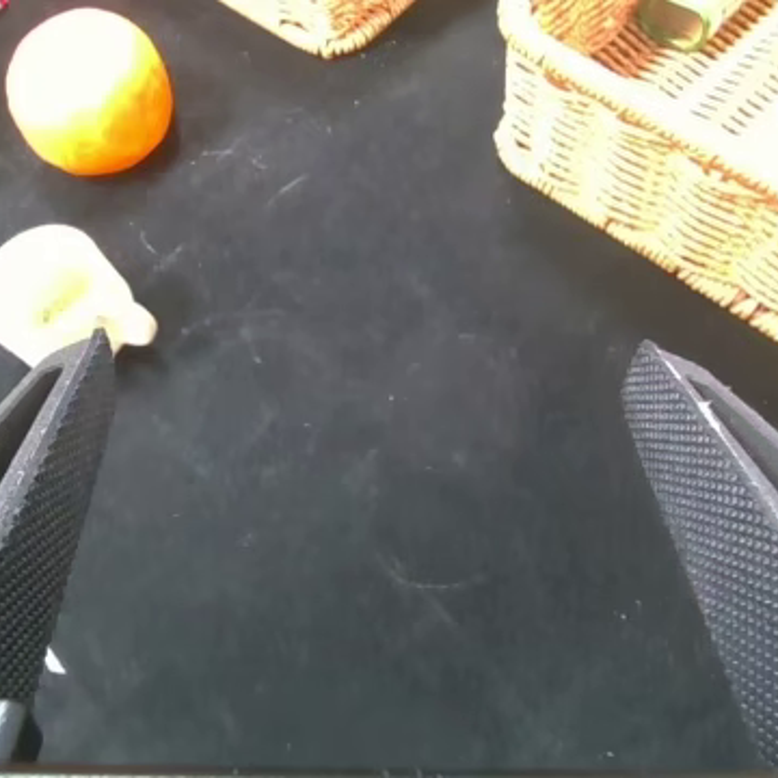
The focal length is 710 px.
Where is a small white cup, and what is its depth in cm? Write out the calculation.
Location: (50, 292)
Endpoints: (8, 348), (110, 265)
Apparent span = √((110 - 8)² + (348 - 265)²) = 132 px
True span ≈ 5.2 cm
Depth = focal length × true span / apparent span = 710 × 5.2 / 132 = 28.0 cm
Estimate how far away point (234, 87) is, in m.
0.351
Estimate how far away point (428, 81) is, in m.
0.326
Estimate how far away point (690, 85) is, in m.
0.293
